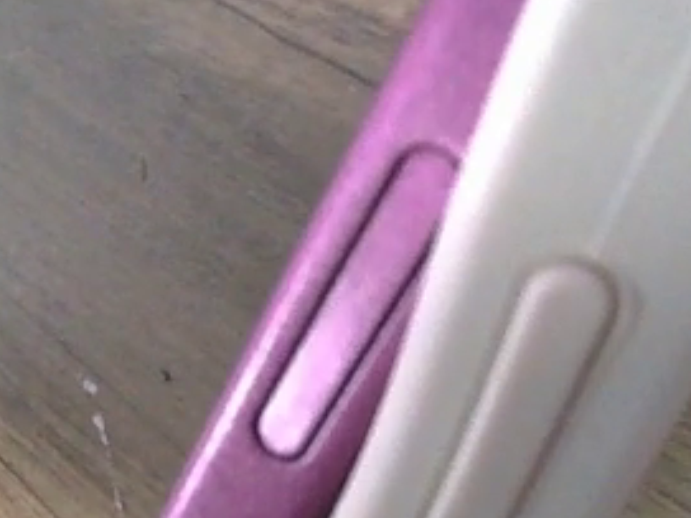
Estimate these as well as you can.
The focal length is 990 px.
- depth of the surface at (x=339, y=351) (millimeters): 52
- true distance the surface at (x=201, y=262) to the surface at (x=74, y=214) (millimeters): 37
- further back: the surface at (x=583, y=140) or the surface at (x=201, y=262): surface at (x=201, y=262)
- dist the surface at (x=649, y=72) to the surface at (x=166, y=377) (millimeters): 160
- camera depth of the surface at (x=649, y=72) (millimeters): 38
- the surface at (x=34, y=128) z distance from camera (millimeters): 196
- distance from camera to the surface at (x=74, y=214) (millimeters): 195
